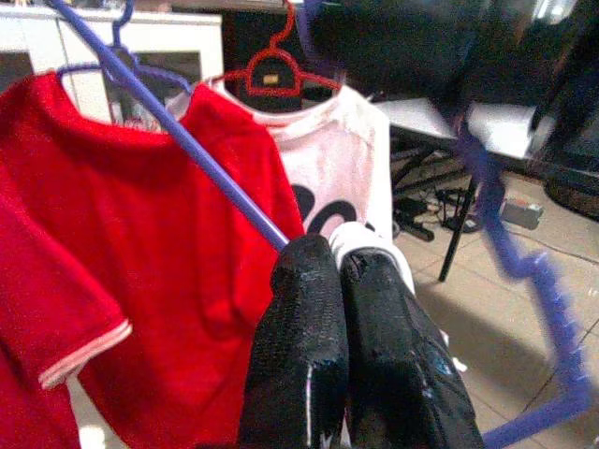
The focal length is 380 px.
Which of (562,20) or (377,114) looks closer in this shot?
(562,20)

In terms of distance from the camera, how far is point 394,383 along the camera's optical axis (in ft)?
0.192

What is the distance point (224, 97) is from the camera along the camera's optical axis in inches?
15.68

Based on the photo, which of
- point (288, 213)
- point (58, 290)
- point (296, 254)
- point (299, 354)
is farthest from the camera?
point (288, 213)

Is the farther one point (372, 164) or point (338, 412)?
point (372, 164)

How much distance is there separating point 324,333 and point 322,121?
53.3 cm

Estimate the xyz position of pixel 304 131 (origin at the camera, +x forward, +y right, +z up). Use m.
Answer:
(0.570, 0.006, 0.143)

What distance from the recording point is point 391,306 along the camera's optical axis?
68mm

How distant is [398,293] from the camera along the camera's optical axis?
0.071 m

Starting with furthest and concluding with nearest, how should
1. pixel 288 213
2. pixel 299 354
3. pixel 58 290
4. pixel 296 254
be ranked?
pixel 288 213 → pixel 58 290 → pixel 296 254 → pixel 299 354

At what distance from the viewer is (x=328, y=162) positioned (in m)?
0.594

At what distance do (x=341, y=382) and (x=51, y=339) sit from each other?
0.351 meters

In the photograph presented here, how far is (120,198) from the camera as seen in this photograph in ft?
1.394

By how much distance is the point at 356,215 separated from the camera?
62.0 cm

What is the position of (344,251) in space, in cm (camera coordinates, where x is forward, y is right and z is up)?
(8.6, 1.0, -0.6)

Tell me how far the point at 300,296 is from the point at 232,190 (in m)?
0.086

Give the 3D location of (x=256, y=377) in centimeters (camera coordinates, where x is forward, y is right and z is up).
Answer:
(6.1, -0.7, -2.4)

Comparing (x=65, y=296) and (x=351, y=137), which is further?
(x=351, y=137)

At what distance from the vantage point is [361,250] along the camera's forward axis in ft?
0.277

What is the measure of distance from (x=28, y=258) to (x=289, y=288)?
0.332 metres

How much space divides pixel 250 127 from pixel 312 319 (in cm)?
37.5

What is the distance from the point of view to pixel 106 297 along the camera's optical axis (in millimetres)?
327
